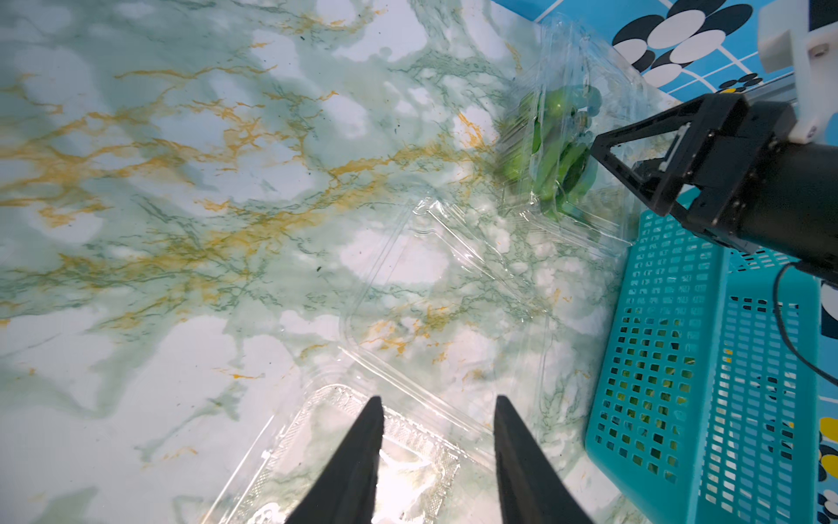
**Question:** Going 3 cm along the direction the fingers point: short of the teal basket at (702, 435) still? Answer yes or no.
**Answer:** yes

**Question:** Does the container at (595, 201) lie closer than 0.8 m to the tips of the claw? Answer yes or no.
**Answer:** yes

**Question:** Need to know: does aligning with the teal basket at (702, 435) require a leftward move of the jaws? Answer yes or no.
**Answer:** no

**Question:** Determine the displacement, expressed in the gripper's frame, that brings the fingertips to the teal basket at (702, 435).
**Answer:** 19.5 cm right; 12.2 cm down; 6.8 cm forward

